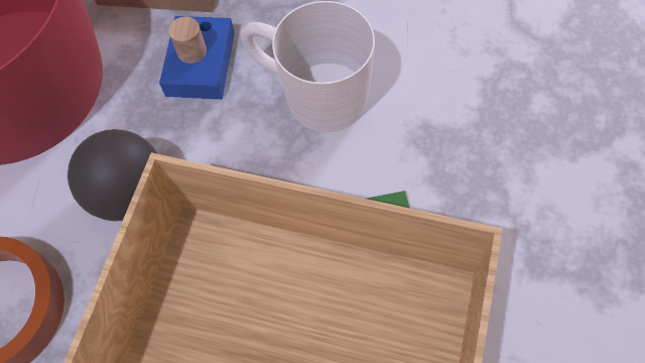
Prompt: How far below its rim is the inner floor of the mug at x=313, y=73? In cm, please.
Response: 7

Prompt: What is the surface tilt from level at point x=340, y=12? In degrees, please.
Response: 89

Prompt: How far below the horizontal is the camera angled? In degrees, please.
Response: 64

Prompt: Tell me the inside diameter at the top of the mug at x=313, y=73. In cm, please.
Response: 7

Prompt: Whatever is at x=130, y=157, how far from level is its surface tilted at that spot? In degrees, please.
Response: 36

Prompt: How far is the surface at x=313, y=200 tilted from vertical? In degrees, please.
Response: 0

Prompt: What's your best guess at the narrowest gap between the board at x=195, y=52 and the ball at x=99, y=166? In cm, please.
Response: 6

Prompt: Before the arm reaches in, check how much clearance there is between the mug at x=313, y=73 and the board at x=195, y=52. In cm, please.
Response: 2

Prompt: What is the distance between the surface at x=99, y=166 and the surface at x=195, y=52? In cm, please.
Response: 13

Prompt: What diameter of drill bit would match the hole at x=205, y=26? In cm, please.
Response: 1

